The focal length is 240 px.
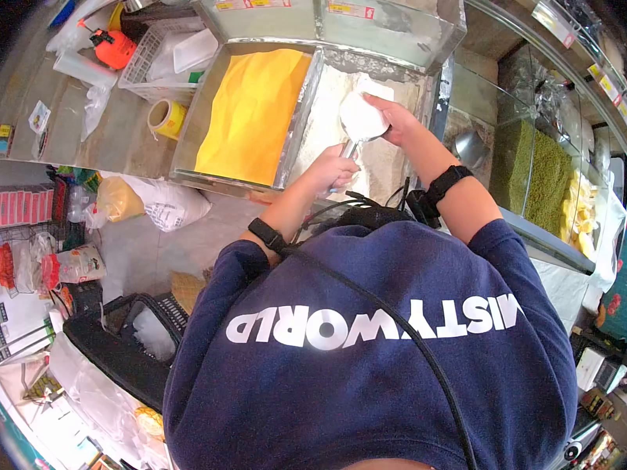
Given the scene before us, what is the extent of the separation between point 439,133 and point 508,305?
0.433 m

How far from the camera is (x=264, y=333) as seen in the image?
168mm

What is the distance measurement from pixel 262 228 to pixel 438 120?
0.443 m

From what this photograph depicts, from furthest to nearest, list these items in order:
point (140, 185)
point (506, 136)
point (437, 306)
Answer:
point (140, 185) → point (506, 136) → point (437, 306)

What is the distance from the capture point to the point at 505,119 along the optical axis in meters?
0.556

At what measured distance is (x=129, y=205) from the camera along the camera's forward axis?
114.7cm

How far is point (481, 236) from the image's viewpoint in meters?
0.243

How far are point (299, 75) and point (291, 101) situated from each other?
0.084m

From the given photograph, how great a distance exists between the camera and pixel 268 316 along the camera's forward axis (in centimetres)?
17.9

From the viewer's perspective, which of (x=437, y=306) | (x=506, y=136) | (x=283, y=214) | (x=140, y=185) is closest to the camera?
(x=437, y=306)

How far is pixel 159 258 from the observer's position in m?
1.442

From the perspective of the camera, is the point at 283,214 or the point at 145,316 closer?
the point at 283,214

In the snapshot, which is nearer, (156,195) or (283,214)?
(283,214)

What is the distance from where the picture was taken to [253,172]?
59.2 centimetres

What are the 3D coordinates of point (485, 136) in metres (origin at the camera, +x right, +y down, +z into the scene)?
(0.580, -0.346, 0.616)

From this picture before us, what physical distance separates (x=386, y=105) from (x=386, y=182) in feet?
0.892

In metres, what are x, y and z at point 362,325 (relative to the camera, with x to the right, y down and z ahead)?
(0.037, 0.069, 0.171)

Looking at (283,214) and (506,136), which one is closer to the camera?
(283,214)

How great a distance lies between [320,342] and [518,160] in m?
0.744

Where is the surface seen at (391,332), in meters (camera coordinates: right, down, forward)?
(0.054, 0.067, 0.151)

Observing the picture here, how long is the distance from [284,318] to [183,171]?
1.771 feet

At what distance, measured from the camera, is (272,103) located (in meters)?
0.579

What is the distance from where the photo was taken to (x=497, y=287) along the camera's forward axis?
16.7 cm
